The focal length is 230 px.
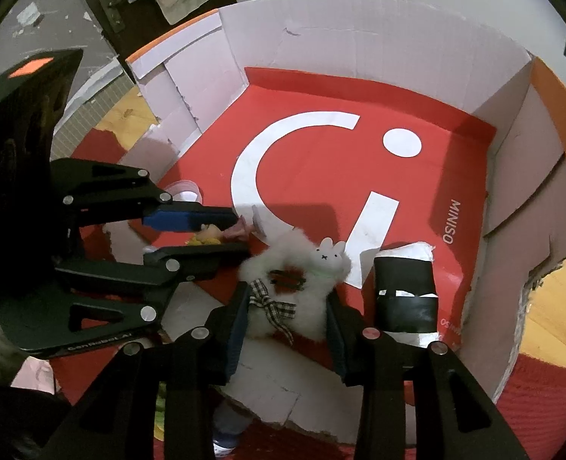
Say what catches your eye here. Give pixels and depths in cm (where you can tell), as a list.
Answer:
- black cylinder [404,290]: 9.5 cm
- doll [208,233]: 13.6 cm
- fluffy white bunny ring [284,310]

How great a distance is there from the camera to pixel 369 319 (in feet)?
0.372

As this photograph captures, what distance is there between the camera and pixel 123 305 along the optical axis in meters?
0.079

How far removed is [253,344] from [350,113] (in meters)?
0.195

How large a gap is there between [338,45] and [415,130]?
98mm

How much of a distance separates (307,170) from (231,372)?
0.141 m

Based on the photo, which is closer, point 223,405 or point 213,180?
point 223,405

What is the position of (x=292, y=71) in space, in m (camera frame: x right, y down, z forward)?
(0.010, -0.155, 0.192)

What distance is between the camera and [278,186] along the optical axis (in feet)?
0.553

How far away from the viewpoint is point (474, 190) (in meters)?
0.130

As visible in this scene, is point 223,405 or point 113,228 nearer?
point 223,405

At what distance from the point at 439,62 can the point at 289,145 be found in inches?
5.67

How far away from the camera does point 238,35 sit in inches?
6.89

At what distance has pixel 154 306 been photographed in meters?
0.088

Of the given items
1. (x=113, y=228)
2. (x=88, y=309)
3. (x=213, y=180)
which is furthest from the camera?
(x=213, y=180)

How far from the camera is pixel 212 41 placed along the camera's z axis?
17.1cm

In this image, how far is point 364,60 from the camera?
0.149 meters

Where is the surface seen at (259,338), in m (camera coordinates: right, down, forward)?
(-0.012, 0.056, 0.112)
